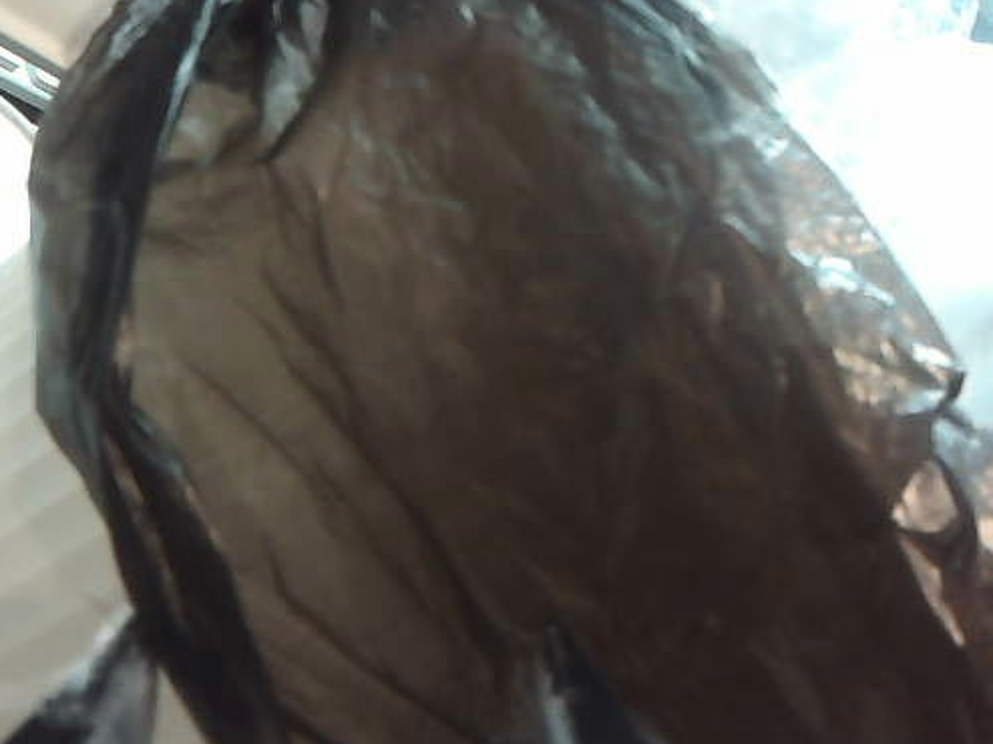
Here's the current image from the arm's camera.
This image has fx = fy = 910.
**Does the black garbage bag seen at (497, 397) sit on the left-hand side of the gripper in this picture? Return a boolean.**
False

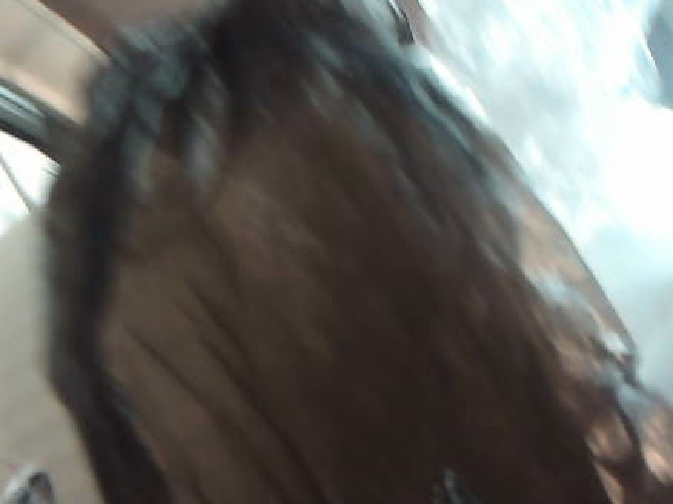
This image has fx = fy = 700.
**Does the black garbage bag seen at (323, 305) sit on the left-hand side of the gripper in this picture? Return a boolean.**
False

